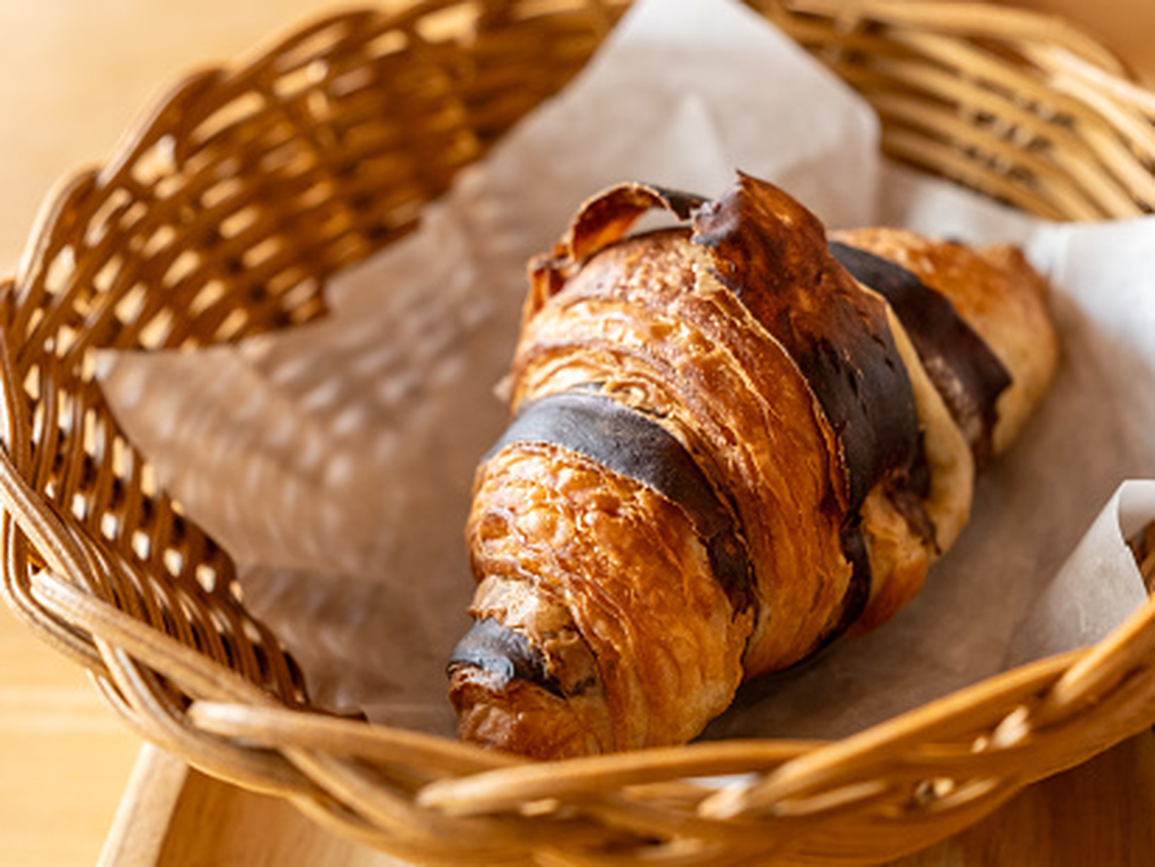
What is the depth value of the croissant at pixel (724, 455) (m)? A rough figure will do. 0.37
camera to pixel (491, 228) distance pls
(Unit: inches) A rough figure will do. 19
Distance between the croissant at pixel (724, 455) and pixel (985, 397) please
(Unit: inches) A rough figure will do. 3
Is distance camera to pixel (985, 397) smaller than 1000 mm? Yep
